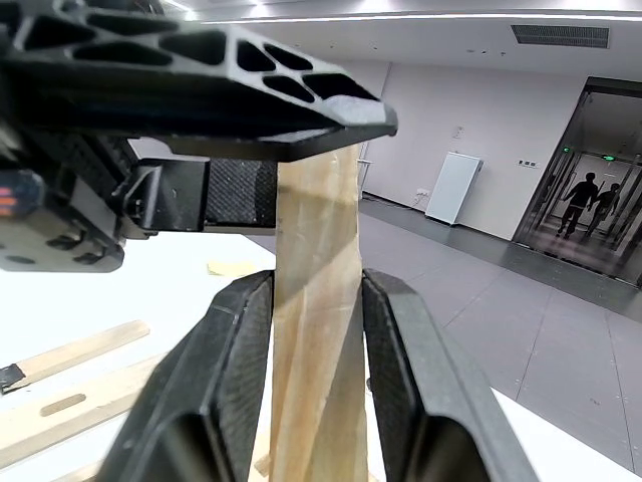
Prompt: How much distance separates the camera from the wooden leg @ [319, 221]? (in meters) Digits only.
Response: 0.096

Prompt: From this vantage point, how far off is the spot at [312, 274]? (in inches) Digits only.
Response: 3.7

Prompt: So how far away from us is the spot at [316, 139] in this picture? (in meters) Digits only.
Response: 0.070

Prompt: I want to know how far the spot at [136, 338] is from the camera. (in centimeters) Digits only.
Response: 37.1

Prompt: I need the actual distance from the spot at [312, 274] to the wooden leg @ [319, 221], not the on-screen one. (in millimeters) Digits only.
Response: 17

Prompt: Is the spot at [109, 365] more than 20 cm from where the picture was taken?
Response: Yes.

